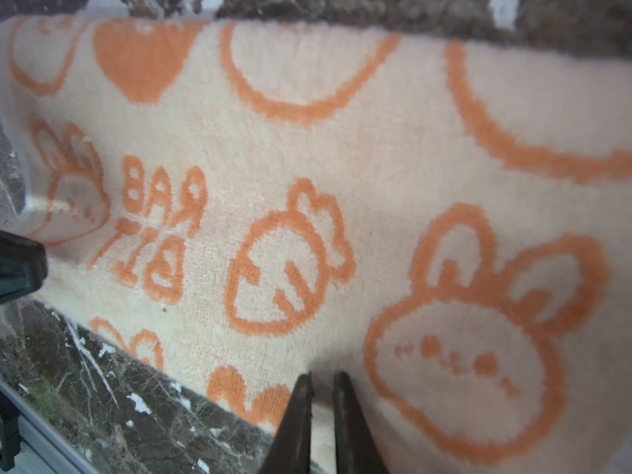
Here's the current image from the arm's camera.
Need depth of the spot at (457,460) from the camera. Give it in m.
That's 0.076 meters.

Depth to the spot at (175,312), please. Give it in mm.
It's roughly 109 millimeters from the lens.

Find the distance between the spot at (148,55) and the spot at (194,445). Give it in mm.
It comes to 180 millimeters.

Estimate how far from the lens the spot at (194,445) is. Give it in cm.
Roughly 15.3 centimeters from the viewpoint.

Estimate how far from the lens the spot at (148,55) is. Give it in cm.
Approximately 8.9 centimeters.

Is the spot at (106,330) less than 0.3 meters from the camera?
Yep.

